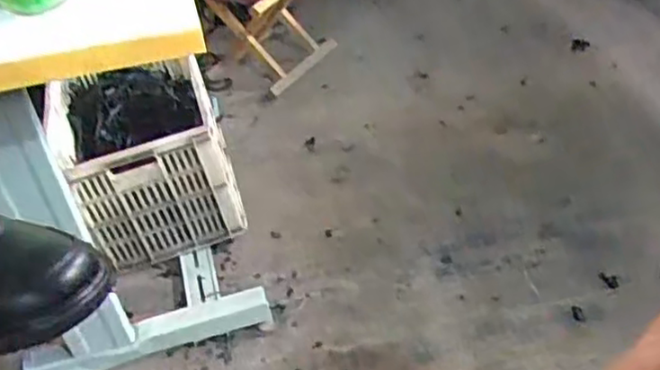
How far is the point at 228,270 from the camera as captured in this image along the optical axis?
149.9 cm

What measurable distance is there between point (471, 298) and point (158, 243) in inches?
27.36

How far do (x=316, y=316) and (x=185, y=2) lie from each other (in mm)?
649

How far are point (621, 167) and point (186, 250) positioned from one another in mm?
1041

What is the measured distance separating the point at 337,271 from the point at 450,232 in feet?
0.88

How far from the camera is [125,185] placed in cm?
140.5

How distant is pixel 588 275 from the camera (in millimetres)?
1347

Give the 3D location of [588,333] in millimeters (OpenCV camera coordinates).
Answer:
(481, 277, 1264)

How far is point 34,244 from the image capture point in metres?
0.41

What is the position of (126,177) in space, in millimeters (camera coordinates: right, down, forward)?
(-418, -16, 1396)

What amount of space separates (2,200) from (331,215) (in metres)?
0.73

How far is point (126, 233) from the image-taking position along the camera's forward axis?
4.871 ft

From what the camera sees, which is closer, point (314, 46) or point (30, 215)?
point (30, 215)

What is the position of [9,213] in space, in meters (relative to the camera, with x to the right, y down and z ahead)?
(-0.508, 0.045, 1.077)

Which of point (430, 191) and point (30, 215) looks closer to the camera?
point (30, 215)

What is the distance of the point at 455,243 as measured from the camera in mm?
1474

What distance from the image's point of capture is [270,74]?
214.1 centimetres

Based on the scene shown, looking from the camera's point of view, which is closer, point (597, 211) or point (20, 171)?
point (20, 171)

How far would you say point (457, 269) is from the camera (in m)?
1.42

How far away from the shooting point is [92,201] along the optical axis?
1.41 metres

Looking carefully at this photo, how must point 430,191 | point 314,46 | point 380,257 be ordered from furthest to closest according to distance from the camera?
point 314,46, point 430,191, point 380,257

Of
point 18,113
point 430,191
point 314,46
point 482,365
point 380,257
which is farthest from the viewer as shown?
point 314,46

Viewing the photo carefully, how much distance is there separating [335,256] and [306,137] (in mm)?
490
